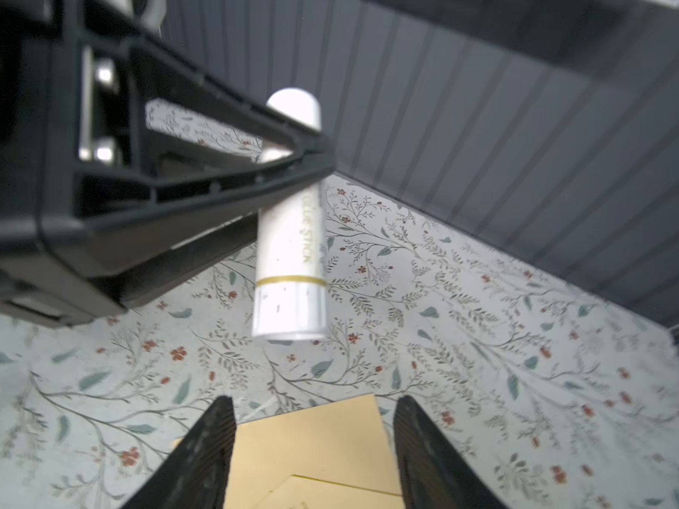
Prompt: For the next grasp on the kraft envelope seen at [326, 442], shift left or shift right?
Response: My answer: right.

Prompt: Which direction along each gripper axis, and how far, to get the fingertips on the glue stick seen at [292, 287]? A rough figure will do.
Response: You'd move 1 centimeter left, 4 centimeters up and 1 centimeter forward.

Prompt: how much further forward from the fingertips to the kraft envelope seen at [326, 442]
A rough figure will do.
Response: The kraft envelope seen at [326, 442]: 12 centimeters.

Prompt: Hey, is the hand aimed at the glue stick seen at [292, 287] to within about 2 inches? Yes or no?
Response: Yes

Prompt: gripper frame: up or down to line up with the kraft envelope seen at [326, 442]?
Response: Move down.

